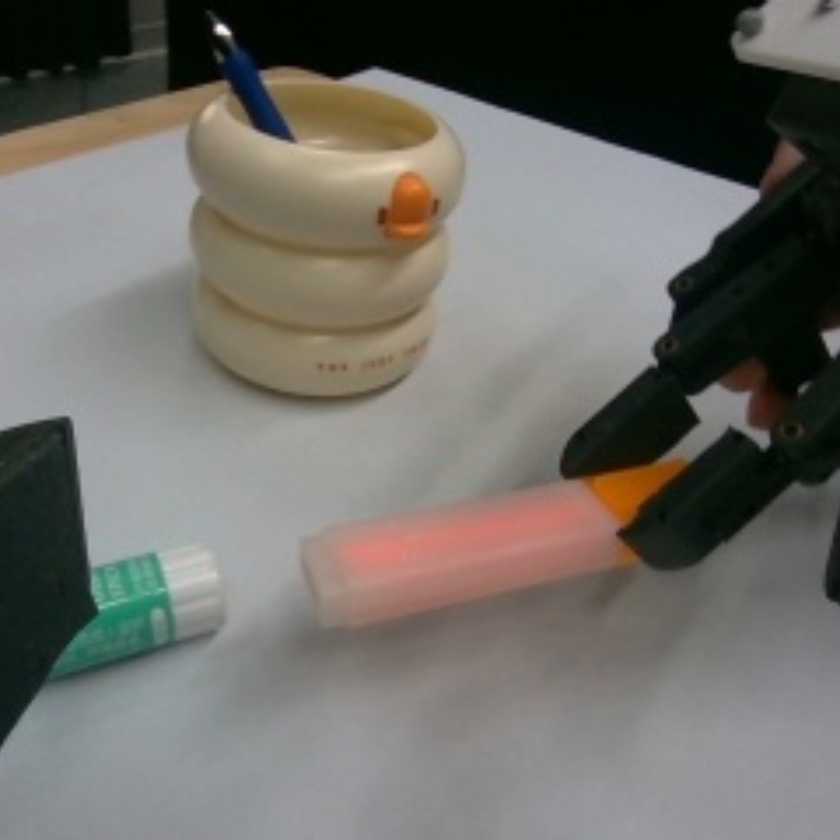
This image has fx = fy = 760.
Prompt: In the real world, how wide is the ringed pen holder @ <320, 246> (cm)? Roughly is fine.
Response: roughly 10 cm

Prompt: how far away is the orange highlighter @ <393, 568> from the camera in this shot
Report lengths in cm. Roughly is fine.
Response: About 18 cm from the camera.

